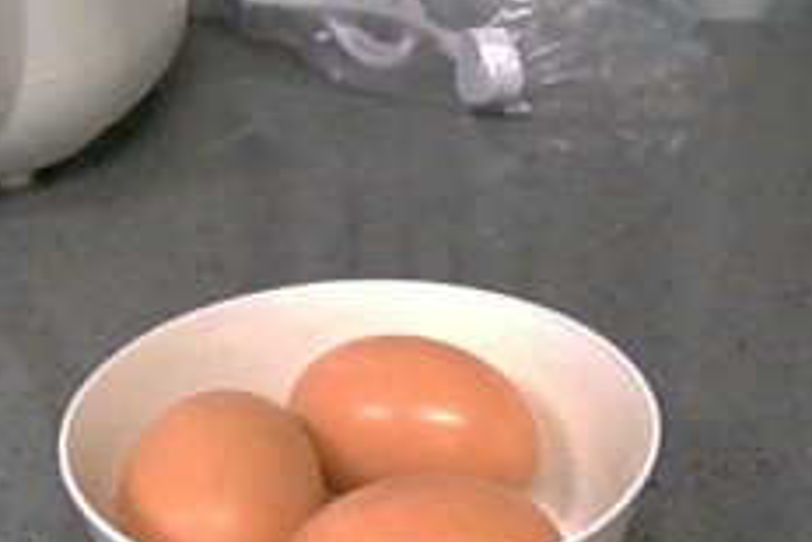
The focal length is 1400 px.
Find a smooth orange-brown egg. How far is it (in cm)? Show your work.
Position in the image: (393, 407)
Edge pixels: (295, 413), (530, 409)
Size in pixels = √((530 − 295)² + (413 − 409)²) = 235 px
Physical size ≈ 5.0 cm
Distance = focal length × physical size / size in pixels = 1400 × 5.0 / 235 = 29.8 cm
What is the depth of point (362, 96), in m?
0.588
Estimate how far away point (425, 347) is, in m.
0.305
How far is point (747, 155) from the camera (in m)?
0.527
